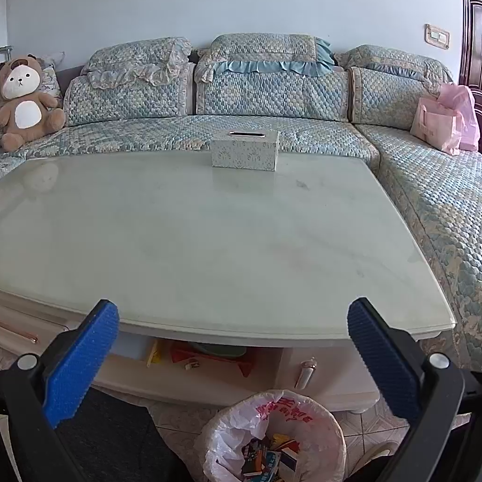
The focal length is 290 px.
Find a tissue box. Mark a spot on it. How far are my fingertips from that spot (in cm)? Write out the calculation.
Where the fingertips would meet: pixel (231, 295), depth ~ 13.1 cm
Tissue box: pixel (245, 149), depth ~ 77.9 cm
Forward = object depth - fingertip depth = 77.9 - 13.1 = 64.8 cm
Right of the fingertips ~ 3.7 cm
Down from the fingertips ~ -23.2 cm
Distance = sqrt(forward**2 + right**2 + down**2) = sqrt(64.8**2 + 3.7**2 + (-23.2)**2) = 68.9 cm
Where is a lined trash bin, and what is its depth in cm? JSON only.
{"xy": [273, 450], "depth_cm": 50.4}
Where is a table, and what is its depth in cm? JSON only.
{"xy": [189, 242], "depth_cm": 53.7}
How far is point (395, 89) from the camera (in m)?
1.399
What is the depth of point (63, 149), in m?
1.258
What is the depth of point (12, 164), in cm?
117.9
